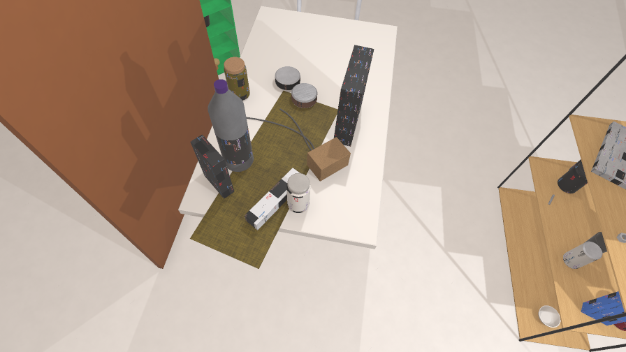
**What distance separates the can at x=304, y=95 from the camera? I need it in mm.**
1199 mm

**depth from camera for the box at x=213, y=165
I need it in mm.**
892 mm

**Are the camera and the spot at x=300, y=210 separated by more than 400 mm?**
yes

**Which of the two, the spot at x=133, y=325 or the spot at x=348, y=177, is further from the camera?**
the spot at x=133, y=325

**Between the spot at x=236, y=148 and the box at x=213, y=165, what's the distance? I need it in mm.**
111 mm

